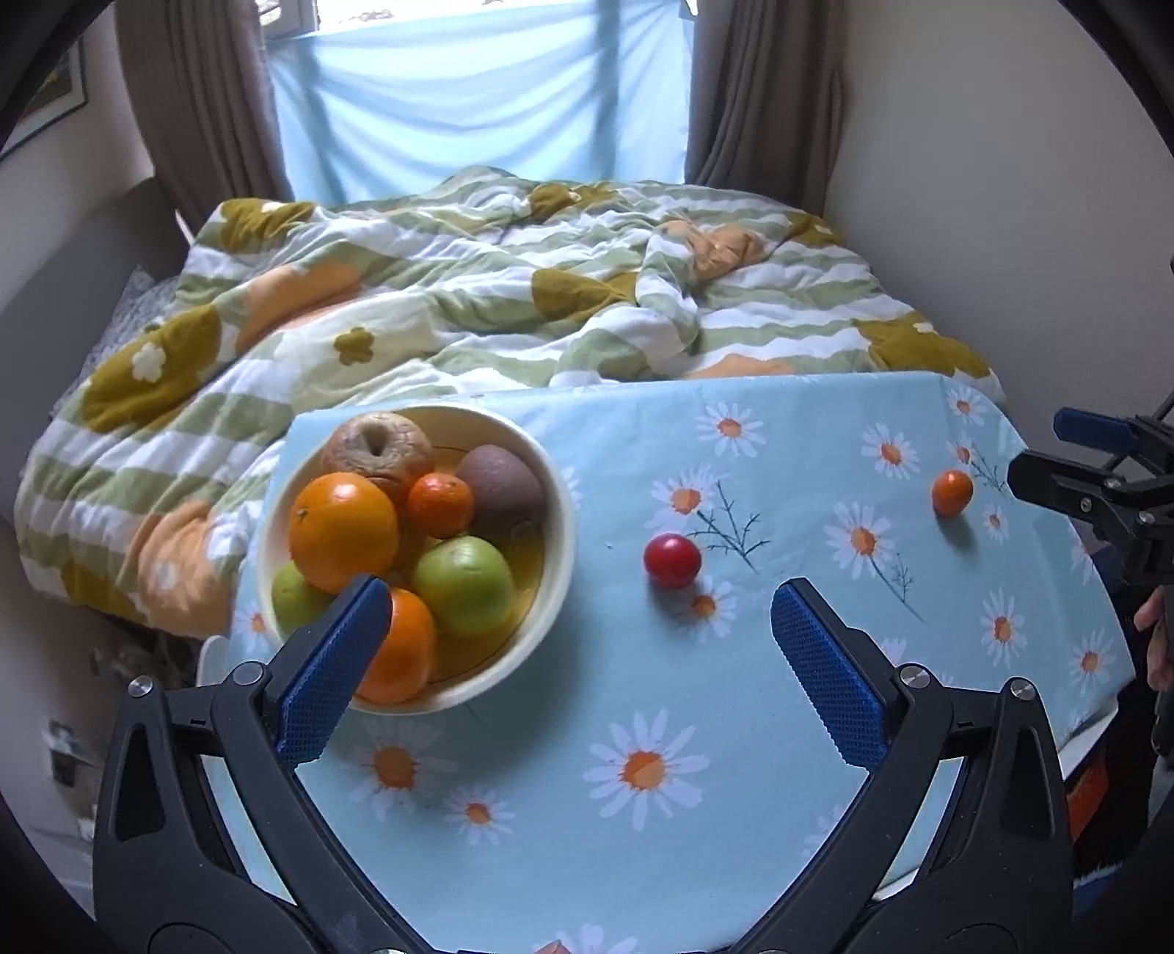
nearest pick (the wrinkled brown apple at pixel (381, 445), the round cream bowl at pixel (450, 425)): The wrinkled brown apple.
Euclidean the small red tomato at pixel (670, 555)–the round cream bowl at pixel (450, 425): 7 inches.
